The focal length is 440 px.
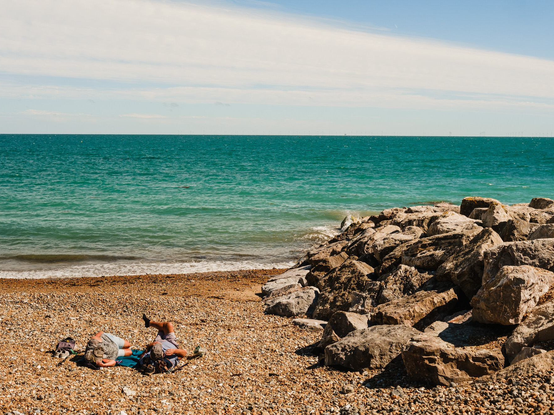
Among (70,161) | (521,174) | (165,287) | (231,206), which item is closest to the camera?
(165,287)

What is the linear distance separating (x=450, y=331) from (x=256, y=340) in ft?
13.6

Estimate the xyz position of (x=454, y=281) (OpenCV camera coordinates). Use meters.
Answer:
(3.71, 1.55, 9.14)

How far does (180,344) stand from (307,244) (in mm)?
13393

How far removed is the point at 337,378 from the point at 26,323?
7.52 metres

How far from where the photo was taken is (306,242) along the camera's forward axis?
2269 centimetres

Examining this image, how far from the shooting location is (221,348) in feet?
30.5

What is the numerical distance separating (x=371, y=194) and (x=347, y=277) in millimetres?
26700

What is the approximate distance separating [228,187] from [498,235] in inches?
1290

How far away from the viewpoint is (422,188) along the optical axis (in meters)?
40.5

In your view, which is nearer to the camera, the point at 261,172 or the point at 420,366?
the point at 420,366

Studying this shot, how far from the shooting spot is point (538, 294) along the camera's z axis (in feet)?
24.1

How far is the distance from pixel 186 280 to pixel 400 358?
34.0 ft

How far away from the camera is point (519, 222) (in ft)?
35.3

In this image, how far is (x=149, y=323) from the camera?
371 inches

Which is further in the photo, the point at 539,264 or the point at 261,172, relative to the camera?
the point at 261,172

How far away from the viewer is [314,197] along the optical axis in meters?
35.6

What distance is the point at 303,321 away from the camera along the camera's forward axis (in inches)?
419

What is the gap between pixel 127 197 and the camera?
115 ft

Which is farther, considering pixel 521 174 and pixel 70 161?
pixel 70 161

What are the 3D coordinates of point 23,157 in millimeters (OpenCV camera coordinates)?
(-42906, -8405, 76138)

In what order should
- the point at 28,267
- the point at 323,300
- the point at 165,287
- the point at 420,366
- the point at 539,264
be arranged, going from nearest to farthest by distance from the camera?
the point at 420,366 < the point at 539,264 < the point at 323,300 < the point at 165,287 < the point at 28,267

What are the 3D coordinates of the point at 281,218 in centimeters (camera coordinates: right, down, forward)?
(30, 71, 2781)
